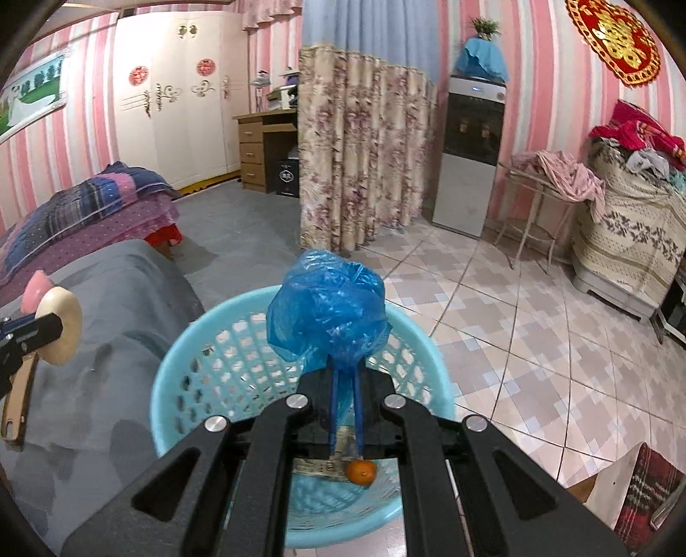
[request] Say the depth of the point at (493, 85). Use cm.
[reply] 99.5
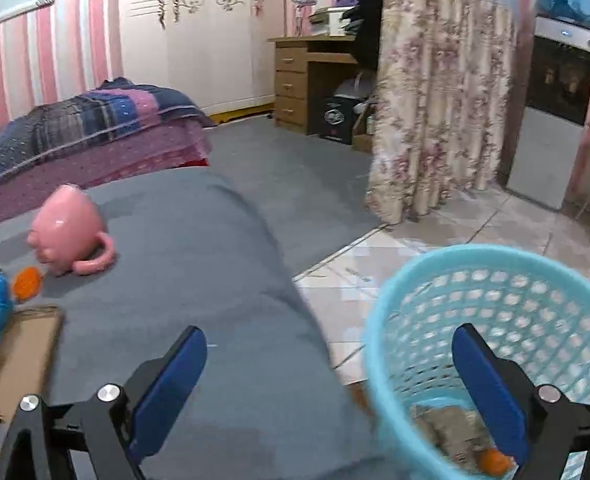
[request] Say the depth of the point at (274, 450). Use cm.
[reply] 14.7
